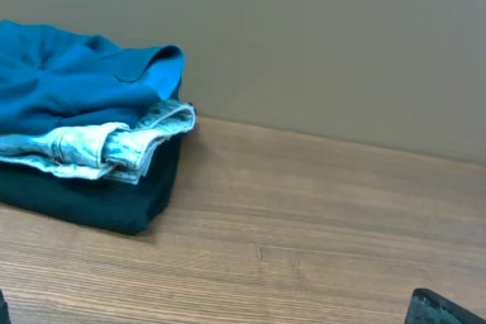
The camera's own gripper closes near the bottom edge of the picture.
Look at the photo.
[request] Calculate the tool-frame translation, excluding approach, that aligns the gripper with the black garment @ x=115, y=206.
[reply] Move the gripper 86 mm to the left and 125 mm down.
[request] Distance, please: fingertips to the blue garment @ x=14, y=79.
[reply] It measures 356 mm.
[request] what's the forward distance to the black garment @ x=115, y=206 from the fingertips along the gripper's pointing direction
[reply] 244 mm or so.
